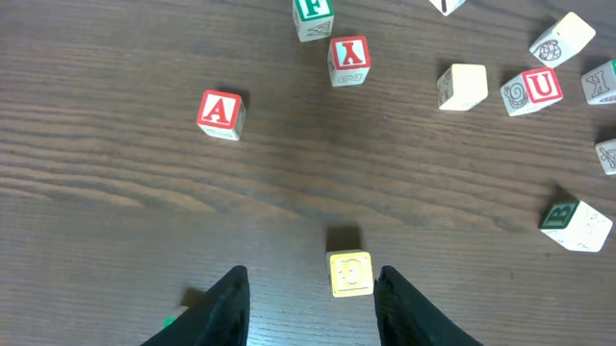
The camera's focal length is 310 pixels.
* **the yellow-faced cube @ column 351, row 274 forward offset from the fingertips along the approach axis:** 101 mm.
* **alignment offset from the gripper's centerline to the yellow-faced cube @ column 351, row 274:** Right: 31 mm, down: 95 mm.
